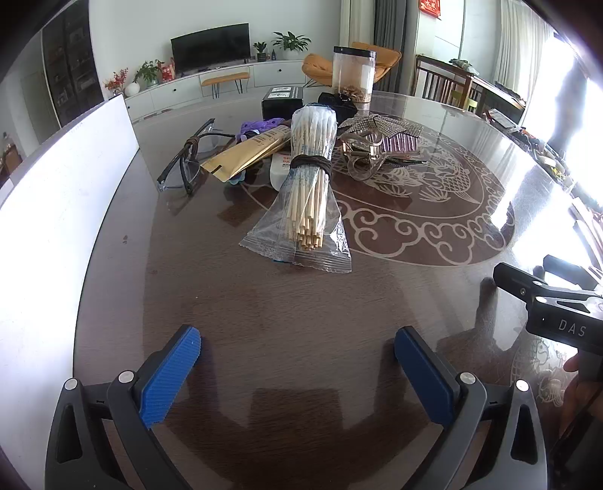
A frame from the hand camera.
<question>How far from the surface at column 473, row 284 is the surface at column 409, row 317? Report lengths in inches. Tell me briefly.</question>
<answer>2.6 inches</answer>
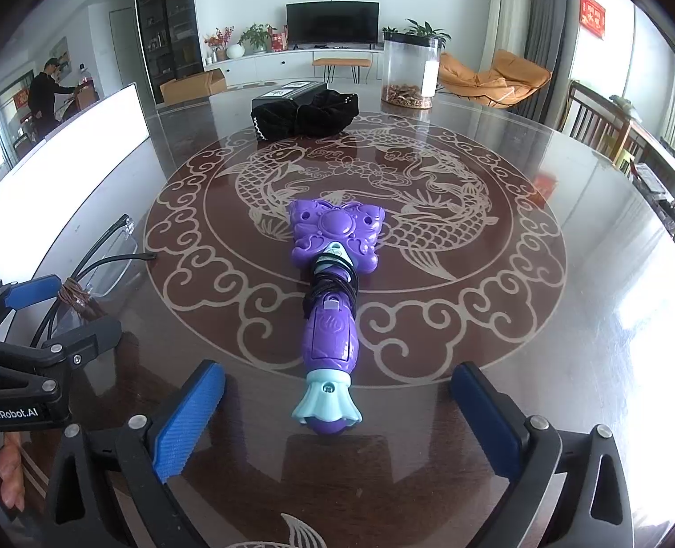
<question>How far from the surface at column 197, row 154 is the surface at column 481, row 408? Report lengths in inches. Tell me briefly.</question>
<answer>12.6 inches</answer>
